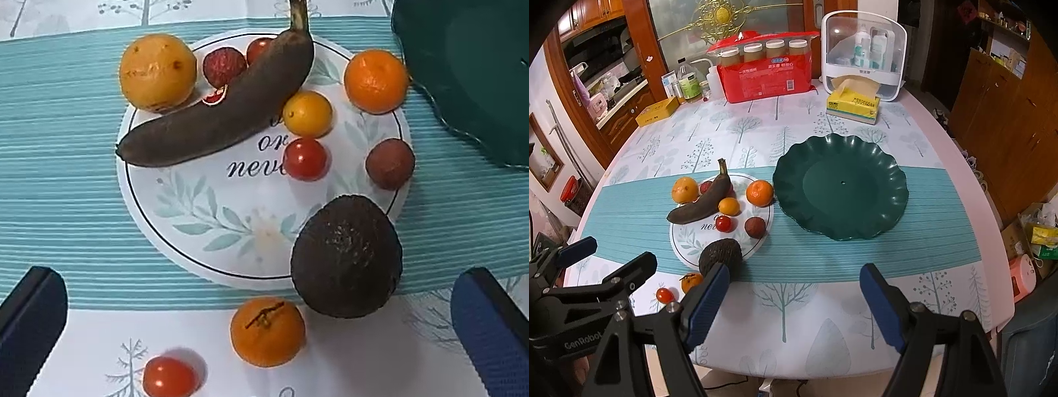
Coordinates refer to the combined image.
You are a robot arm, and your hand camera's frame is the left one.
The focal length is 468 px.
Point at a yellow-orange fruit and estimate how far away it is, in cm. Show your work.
Position in the image: (155, 74)
Endpoints: (119, 73), (196, 73)
Size in pixels = 196 - 119 = 77 px
Actual size: about 5.2 cm
Depth = focal length * actual size / size in pixels = 468 * 5.2 / 77 = 31.6 cm
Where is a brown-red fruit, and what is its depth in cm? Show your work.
Position in the image: (390, 163)
Endpoints: (373, 182), (409, 144)
Size in pixels = sqrt((409 - 373)^2 + (182 - 144)^2) = 52 px
Actual size: about 3.3 cm
Depth = focal length * actual size / size in pixels = 468 * 3.3 / 52 = 29.7 cm
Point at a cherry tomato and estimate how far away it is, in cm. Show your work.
Position in the image: (305, 158)
Endpoints: (282, 159), (329, 159)
Size in pixels = 329 - 282 = 47 px
Actual size: about 2.9 cm
Depth = focal length * actual size / size in pixels = 468 * 2.9 / 47 = 28.9 cm
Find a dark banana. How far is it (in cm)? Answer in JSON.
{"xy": [226, 111], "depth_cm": 28.9}
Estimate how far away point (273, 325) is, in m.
0.224
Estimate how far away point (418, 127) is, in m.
0.321
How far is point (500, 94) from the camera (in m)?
0.329
